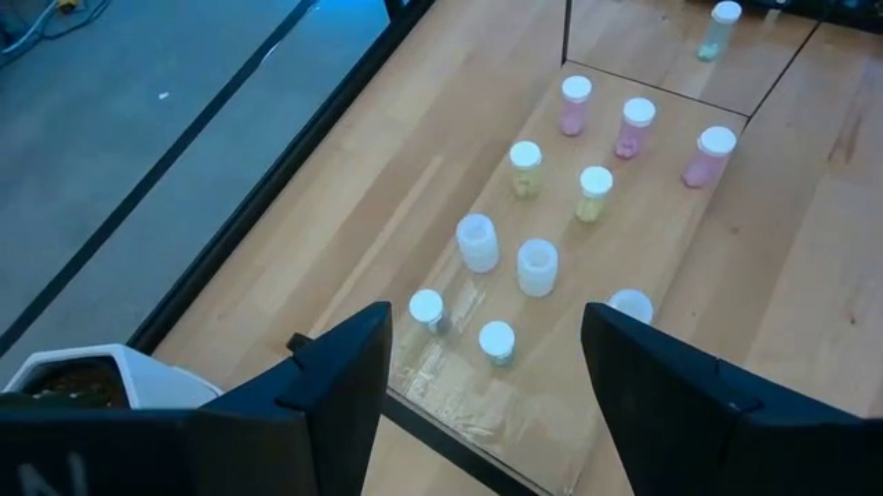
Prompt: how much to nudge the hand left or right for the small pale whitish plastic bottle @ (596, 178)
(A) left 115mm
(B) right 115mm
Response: B

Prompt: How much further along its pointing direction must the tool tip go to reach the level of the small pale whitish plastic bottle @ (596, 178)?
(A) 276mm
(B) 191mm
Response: A

